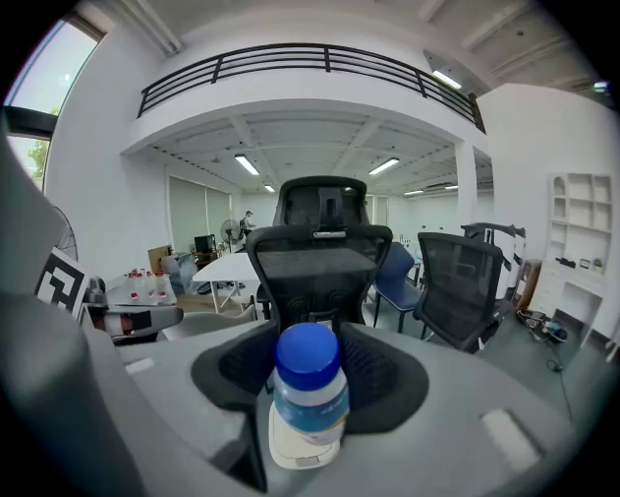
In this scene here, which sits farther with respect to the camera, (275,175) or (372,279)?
(275,175)

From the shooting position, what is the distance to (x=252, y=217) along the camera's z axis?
4.78 meters

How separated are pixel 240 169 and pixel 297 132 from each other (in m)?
2.38

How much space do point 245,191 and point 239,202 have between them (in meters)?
0.44

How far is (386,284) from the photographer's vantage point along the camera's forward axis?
4.026 feet

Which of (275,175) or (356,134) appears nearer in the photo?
(356,134)

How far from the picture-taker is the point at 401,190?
442.2 cm

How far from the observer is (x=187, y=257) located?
8.092ft

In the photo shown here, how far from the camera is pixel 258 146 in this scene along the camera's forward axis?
8.094 ft

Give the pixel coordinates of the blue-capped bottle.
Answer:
[309, 391]

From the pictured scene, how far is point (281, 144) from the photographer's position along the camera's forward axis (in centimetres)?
263.5

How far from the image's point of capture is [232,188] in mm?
4832

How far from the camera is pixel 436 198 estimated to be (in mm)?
4121

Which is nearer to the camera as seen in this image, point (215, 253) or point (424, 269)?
point (424, 269)

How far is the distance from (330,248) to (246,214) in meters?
4.83

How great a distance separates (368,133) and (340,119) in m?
0.53

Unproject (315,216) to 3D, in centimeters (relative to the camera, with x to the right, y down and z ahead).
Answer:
(1.7, -9.6, 43.2)

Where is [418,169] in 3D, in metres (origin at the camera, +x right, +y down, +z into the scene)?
(3.189, -2.330, 3.511)
